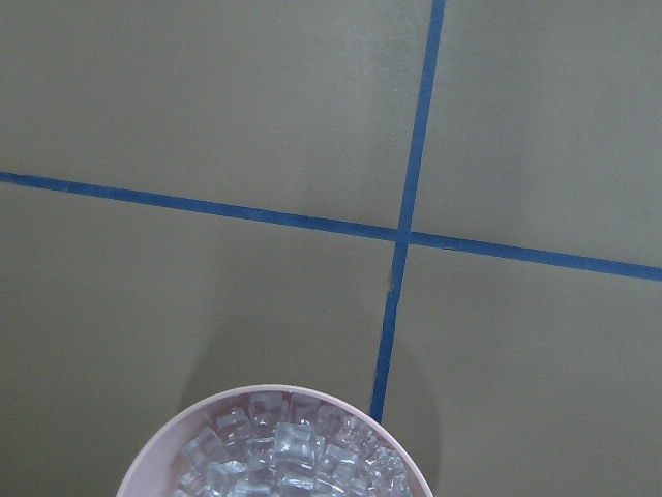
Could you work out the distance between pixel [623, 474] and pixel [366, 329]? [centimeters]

Roughly 21.5 cm.

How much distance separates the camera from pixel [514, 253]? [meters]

Roughly 0.373 m.

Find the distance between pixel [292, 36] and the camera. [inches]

Roughly 16.1 in.

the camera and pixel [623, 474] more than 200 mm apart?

Yes.

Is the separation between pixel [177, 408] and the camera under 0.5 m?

Yes.

